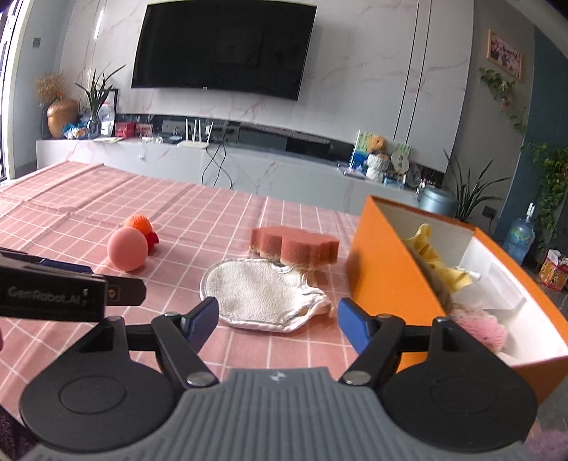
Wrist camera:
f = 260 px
Prompt: What's the z-distance of the pink ball at pixel <128, 254> from the camera?
Response: 279 mm

Prompt: How far from the camera would you say the white TV console at pixel <249, 167> is?
Response: 1539 mm

Prompt: distance camera the surface at <425, 194>
Response: 1396 mm

Prompt: Identify whichever of the brown flower-shaped sponge at pixel <295, 245> and the orange box at pixel <391, 280> lies farther from the camera.
Response: the brown flower-shaped sponge

Prompt: please estimate depth for the white cloth mitt at pixel <259, 294>
Response: 296 mm

Prompt: Report the point-to-point distance between the yellow cloth at pixel <431, 255> and the pink ball at pixel <128, 254>.
Response: 380 mm

Prompt: Of the surface at <468, 71> and the surface at <115, 262>, which sits deeper in the scene?
Response: the surface at <468, 71>

Prompt: Tell me which of the surface at <153, 215> and the orange crocheted ball at pixel <138, 223> sits nearer to the lens.
Response: the orange crocheted ball at pixel <138, 223>

